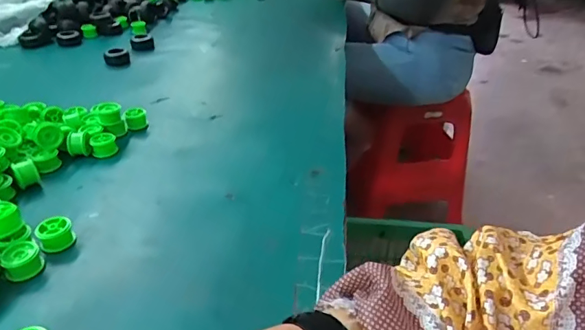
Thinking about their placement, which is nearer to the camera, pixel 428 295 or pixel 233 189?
pixel 428 295

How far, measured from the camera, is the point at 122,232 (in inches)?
19.50

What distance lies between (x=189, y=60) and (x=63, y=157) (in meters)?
0.455

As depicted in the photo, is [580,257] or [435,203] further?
[435,203]

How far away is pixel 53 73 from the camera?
42.38 inches

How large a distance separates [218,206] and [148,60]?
63.2cm

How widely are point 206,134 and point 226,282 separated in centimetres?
27.8

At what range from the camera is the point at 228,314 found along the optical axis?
16.27 inches

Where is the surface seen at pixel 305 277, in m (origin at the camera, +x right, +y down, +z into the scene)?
(0.013, 0.108, 0.438)

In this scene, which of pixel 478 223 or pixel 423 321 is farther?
pixel 478 223

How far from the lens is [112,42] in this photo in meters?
1.091

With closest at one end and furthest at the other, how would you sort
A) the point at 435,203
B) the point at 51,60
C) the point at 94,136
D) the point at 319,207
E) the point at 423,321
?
1. the point at 423,321
2. the point at 319,207
3. the point at 94,136
4. the point at 51,60
5. the point at 435,203

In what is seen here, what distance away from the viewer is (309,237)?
1.610 ft

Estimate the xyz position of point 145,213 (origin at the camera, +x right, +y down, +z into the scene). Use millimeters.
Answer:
(-168, 55, 519)

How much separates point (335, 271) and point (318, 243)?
0.123 ft

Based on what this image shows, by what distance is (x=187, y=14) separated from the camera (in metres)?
1.234

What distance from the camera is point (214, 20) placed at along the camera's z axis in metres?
1.184

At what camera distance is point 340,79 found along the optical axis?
2.917 ft

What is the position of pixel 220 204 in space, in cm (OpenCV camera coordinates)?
(-8.4, 4.6, 53.2)

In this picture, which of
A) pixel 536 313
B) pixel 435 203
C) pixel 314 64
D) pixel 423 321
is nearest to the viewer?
pixel 536 313

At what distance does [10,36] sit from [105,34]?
0.199 meters

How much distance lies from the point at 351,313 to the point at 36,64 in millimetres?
1058

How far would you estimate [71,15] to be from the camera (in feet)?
3.543
